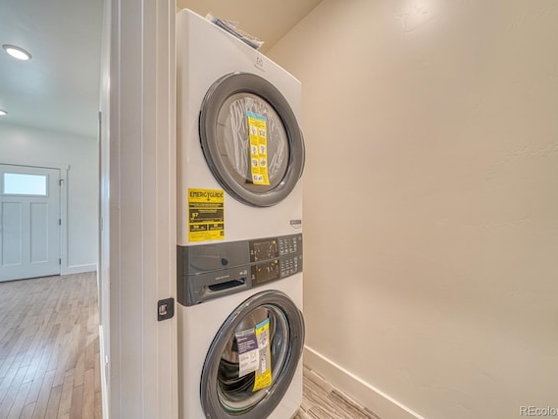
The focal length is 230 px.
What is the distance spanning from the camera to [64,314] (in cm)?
248

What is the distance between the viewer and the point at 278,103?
100 cm

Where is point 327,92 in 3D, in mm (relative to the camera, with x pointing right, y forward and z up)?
(321, 1563, 796)

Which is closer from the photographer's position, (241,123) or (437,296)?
(241,123)

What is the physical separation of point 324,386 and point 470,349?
88 cm

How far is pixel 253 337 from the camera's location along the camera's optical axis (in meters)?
0.92

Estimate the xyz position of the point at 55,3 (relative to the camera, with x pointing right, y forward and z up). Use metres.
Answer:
(-1.56, 1.51, 1.44)

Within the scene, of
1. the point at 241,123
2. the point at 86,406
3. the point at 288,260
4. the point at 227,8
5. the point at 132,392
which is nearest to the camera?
the point at 132,392

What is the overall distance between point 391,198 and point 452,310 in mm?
573

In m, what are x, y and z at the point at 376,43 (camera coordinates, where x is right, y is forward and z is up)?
(0.54, 1.30, 0.93)

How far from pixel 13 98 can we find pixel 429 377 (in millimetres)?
5015

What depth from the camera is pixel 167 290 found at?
64 cm

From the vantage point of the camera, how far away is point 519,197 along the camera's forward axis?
0.91m

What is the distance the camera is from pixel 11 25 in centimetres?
170

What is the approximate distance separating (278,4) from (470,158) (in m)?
1.55

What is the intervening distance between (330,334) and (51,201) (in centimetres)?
520

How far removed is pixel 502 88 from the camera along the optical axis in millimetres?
937

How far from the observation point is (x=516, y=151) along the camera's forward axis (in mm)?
914

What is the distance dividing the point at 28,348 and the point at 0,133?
3.84m

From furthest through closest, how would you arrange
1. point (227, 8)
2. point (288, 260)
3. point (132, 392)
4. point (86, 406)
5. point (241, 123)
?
point (227, 8) → point (86, 406) → point (288, 260) → point (241, 123) → point (132, 392)

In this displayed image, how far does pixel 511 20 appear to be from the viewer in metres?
0.91

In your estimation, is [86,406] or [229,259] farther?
[86,406]

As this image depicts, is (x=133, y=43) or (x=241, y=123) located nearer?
(x=133, y=43)
